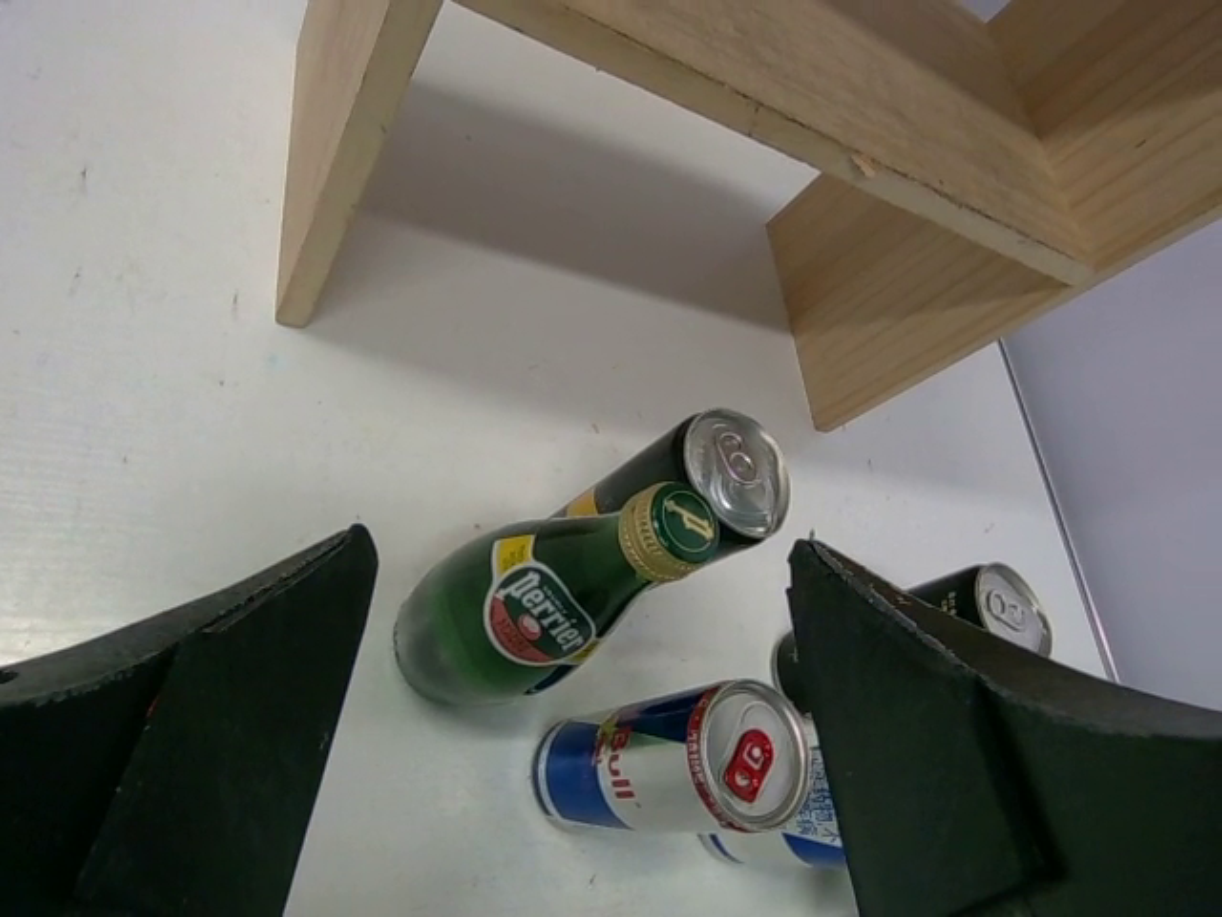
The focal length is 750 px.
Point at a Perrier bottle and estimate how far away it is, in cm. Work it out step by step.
Position in the image: (520, 606)
Opposite edges: (520, 524), (590, 653)
Span in pixels = sqrt((590 - 520)**2 + (653 - 524)**2) = 147 px
Physical span ~ 5.3 cm
Depth = focal length * physical span / span in pixels = 750 * 5.3 / 147 = 27.0 cm
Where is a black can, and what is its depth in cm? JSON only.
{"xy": [718, 453], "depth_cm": 29.5}
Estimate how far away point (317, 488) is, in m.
0.35
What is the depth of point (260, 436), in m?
0.35
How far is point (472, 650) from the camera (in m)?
0.28
